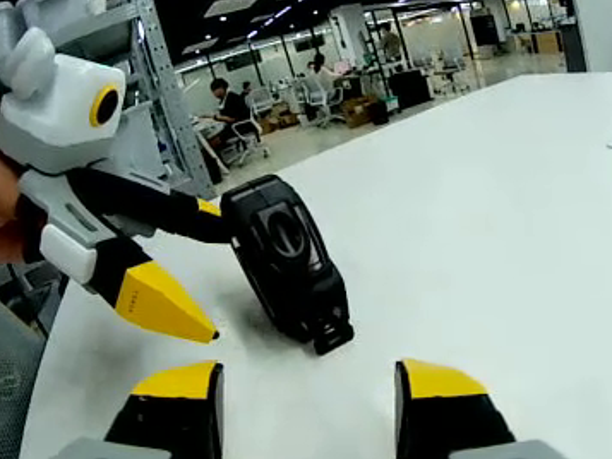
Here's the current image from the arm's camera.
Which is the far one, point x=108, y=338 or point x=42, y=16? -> Point x=42, y=16.
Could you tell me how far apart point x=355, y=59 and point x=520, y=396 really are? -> 220.2 inches.
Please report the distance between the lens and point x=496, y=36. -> 176.9 inches.
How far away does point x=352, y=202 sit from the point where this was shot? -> 14.8 inches.
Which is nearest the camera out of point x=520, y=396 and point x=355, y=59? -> Point x=520, y=396.
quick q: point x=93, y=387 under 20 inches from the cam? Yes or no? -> Yes.
